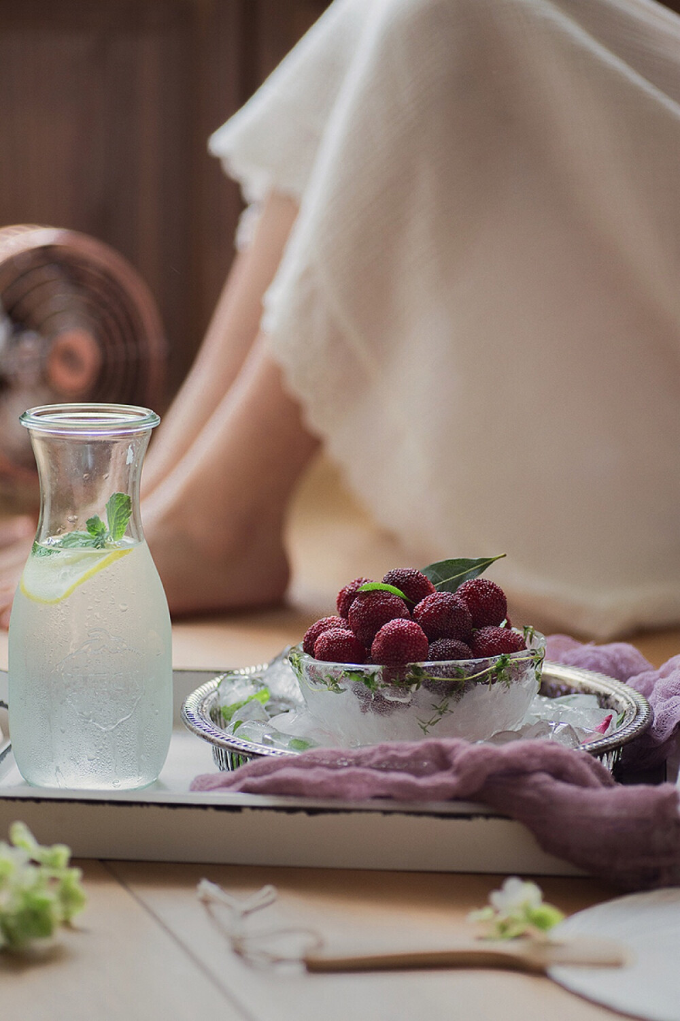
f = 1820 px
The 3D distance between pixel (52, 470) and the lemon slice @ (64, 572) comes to 4.9 cm.
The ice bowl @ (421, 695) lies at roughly 85.7 cm from the camera.
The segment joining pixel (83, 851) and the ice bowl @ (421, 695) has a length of 17.1 cm.
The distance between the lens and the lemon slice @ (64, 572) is 86.3 cm.
